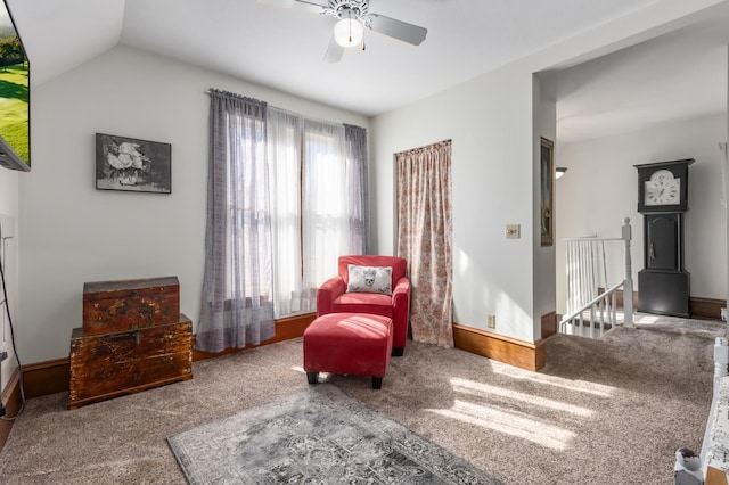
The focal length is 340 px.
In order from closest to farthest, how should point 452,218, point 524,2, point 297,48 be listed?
point 524,2
point 297,48
point 452,218

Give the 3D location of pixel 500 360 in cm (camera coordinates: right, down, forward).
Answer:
(121, 105, 302)

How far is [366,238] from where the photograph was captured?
13.9ft

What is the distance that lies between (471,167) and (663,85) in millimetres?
2114

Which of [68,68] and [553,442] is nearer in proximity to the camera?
[553,442]

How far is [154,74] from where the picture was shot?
282 centimetres

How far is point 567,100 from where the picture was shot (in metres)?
3.70

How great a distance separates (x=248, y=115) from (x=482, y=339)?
310cm

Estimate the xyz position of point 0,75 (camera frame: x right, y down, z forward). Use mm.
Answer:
(-1363, -625, 1267)

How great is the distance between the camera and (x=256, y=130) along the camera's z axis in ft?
11.0

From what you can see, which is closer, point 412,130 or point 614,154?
point 412,130

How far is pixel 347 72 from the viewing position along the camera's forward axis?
3.12 metres

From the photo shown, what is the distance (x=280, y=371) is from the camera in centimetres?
279

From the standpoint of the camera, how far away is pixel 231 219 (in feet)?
10.4

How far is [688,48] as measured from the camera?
8.71 feet

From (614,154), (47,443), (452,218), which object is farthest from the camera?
(614,154)

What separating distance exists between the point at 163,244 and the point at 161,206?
32cm

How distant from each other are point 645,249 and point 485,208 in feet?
10.5

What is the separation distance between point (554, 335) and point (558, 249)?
2.72 m

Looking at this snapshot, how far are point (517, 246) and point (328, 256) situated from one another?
2.03m

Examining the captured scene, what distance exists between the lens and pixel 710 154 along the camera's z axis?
4.42 m

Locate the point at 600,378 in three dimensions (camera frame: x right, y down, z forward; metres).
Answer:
(1.81, 1.04, 2.60)

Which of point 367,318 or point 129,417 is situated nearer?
point 129,417
